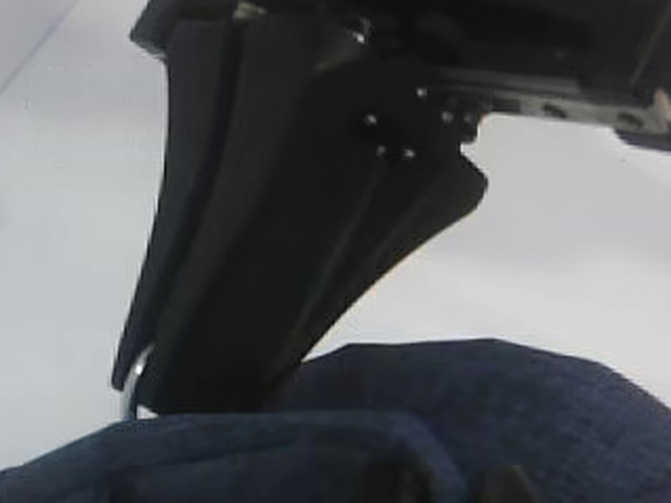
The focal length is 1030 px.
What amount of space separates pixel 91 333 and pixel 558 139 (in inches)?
10.76

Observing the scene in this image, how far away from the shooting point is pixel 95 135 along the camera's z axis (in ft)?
1.85

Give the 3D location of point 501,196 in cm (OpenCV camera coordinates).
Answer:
(8.8, -2.9, 54.1)

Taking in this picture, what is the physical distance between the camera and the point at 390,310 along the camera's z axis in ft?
1.59

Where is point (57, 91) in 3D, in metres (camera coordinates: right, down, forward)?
(-0.151, -0.088, 0.588)

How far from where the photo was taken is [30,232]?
513 mm

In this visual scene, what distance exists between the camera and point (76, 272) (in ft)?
1.62

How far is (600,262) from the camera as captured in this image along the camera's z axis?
51.4cm

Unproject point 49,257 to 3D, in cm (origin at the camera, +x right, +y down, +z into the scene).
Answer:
(-13.3, 0.3, 50.1)

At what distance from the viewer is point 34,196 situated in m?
0.53

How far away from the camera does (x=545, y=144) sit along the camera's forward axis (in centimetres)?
57.0

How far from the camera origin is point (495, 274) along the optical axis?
50.3 centimetres

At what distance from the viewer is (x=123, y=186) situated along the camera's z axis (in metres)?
0.54
